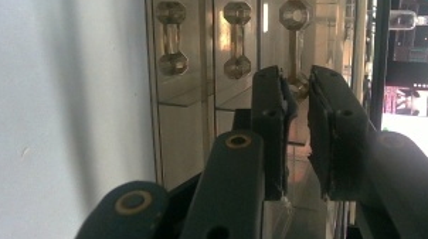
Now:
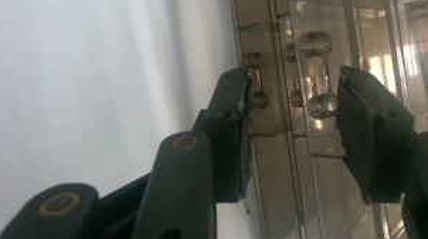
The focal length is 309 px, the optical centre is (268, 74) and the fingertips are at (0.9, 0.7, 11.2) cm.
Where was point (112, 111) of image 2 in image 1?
out of view
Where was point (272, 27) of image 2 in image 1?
out of view
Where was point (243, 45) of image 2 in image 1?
out of view
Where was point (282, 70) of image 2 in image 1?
[211, 28]
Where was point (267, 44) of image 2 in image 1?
out of view
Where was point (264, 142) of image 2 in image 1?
[174, 111]
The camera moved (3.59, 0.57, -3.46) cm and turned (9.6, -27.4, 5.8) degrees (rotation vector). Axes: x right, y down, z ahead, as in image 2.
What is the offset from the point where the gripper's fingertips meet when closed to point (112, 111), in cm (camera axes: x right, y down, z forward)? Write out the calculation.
Same point in image 1: out of view, so can't triangulate
Depth ~ 15.2 cm
Right of the camera = (x - centre x) * depth / focal length = (112 - 268) * 15.2 / 309 = -7.7 cm
Down from the camera = (y - centre y) * depth / focal length = (111 - 74) * 15.2 / 309 = 1.8 cm
Offset = (right, down, depth) - fingertips = (-7.7, 1.8, 15.2) - (0.9, 0.7, 11.2) = (-8.6, 1.1, 4.0) cm
If I closed now, would that point be between the fingertips? no
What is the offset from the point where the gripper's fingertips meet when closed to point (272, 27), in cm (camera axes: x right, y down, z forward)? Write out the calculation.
Same point in image 1: out of view, so can't triangulate
Depth ~ 18.5 cm
Right of the camera = (x - centre x) * depth / focal length = (272 - 268) * 18.5 / 309 = 0.2 cm
Down from the camera = (y - centre y) * depth / focal length = (27 - 74) * 18.5 / 309 = -2.8 cm
Offset = (right, down, depth) - fingertips = (0.2, -2.8, 18.5) - (0.9, 0.7, 11.2) = (-0.7, -3.5, 7.3) cm
If I closed now, would that point be between the fingertips? no
